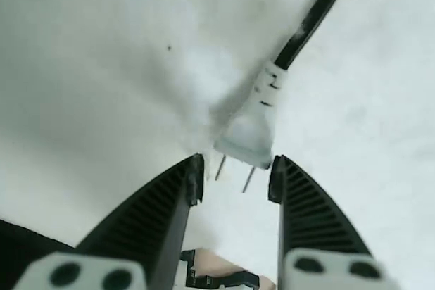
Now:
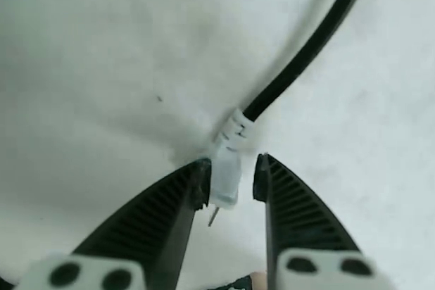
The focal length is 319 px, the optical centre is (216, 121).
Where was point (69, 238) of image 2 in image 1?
[47, 162]
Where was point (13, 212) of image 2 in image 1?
[6, 118]
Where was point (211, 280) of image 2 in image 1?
hidden
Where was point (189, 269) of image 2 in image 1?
hidden
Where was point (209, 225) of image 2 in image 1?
hidden
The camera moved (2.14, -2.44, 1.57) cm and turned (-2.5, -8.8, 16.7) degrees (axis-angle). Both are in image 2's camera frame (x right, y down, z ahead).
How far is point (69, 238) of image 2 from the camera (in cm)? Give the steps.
Match in image 1: (47, 162)
Lens distortion: small
With the camera's turn undone = (47, 162) rotated by (2.5, 8.8, -16.7) degrees = (121, 183)
Disparity in y = 183 - 238 = -55 px
Pixels from centre = 183 - 121 = 62 px
Depth = (focal length · move down - pixels from centre · move ahead) / disparity = (319 · (-2.44) - 62 · 1.57) / (-55) = (-778.36 - 97.34) / (-55) = -875.7 / (-55) = 15.9 cm
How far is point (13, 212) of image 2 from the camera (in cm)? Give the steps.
Match in image 1: (6, 118)
Lens distortion: small
With the camera's turn undone = (6, 118) rotated by (2.5, 8.8, -16.7) degrees = (75, 154)
Disparity in x = 75 - 13 = 62 px
Pixels from centre = 75 - 216 = -141 px
Depth = (focal length · move right - pixels from centre · move ahead) / disparity = (319 · 2.14 - (-141) · 1.57) / 62 = (682.66 - (-221.37)) / 62 = 904.03 / 62 = 14.6 cm
